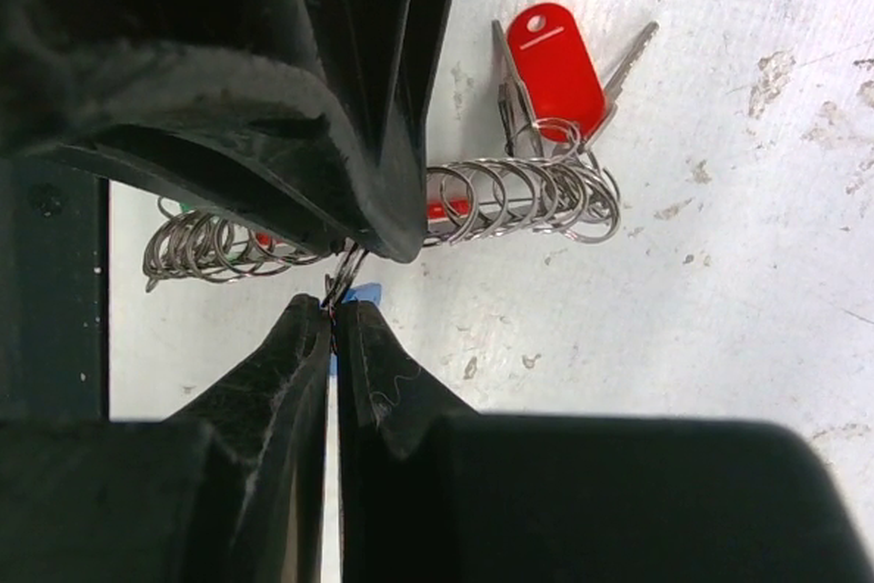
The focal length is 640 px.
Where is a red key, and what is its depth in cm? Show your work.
Location: (543, 34)
Edge pixels: (530, 8), (585, 139)
Size in pixels = sqrt((585 - 530)^2 + (139 - 8)^2) = 142 px
Real size: about 4.6 cm
Depth = focal length * real size / size in pixels = 640 * 4.6 / 142 = 20.7 cm
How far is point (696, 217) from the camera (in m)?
0.227
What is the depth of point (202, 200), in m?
0.104
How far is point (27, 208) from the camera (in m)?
0.265
